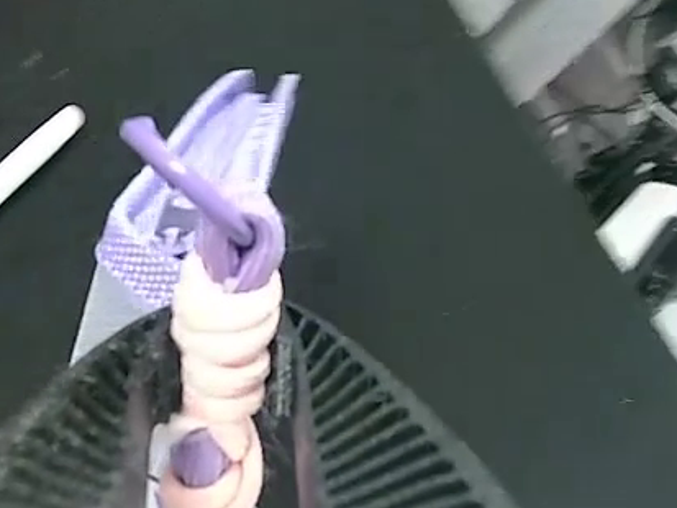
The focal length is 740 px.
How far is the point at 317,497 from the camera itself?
0.092m

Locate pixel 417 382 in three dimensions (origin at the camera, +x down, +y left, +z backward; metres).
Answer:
(0.065, -0.040, -0.387)

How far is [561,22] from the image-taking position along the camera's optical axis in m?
0.651

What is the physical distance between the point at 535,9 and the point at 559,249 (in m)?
0.294

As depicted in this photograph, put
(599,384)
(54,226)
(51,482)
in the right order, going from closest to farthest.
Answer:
1. (51,482)
2. (54,226)
3. (599,384)

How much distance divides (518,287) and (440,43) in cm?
14.4

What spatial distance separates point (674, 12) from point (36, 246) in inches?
62.92

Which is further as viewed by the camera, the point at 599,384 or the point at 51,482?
the point at 599,384

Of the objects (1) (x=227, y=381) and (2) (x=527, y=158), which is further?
(2) (x=527, y=158)

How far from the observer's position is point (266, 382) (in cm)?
12.5

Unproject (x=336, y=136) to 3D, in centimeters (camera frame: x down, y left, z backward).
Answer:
(-6.2, 0.1, -38.9)

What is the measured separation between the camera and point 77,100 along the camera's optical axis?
0.333 m

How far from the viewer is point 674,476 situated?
0.450 meters

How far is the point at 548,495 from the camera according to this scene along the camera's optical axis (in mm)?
411

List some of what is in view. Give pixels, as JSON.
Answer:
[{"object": "purple pouch", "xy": [228, 145]}]

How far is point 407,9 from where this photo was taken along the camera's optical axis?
0.419 metres

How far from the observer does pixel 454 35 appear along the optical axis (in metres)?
0.430

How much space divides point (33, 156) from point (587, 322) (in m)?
0.311
